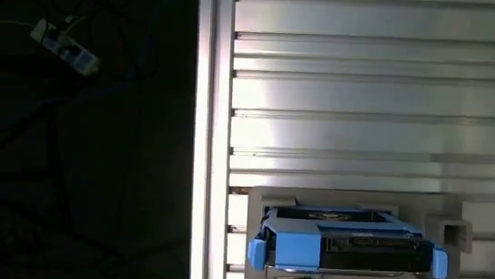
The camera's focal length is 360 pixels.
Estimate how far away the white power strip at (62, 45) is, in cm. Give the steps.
Real size ≈ 25.1 cm
Edge pixels: (36, 26), (97, 71)
Size in the image = sqrt((97 - 36)^2 + (71 - 26)^2) = 76 px
Depth = focal length * real size / size in the image = 360 * 25.1 / 76 = 118.9 cm
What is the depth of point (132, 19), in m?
1.205
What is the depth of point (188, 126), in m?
1.203
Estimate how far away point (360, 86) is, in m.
0.372
